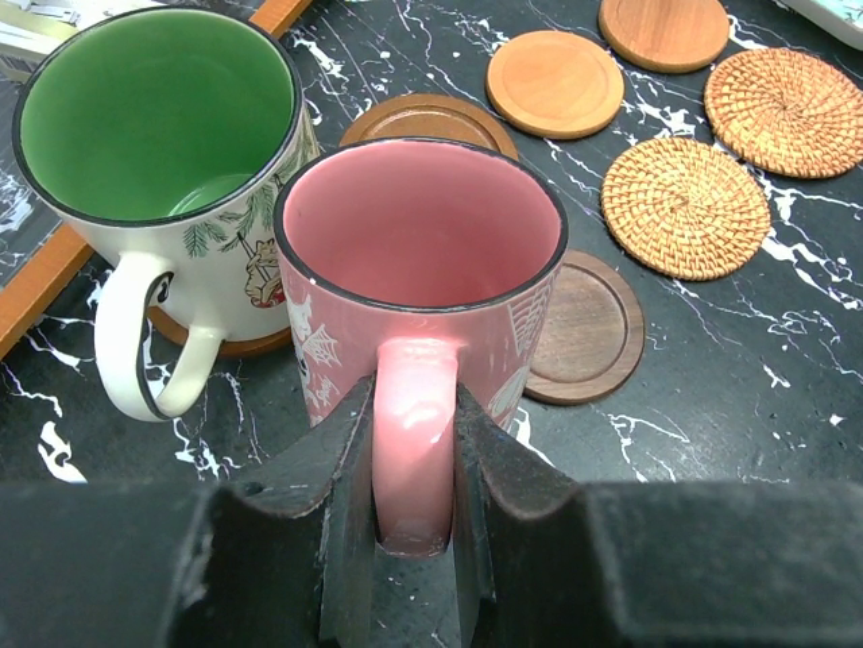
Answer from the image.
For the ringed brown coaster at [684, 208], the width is 9.6 centimeters.
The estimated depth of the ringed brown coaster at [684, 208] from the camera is 31.0 centimeters.
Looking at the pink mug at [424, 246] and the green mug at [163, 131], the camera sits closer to the pink mug.
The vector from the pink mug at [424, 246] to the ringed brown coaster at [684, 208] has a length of 19.6 centimeters.
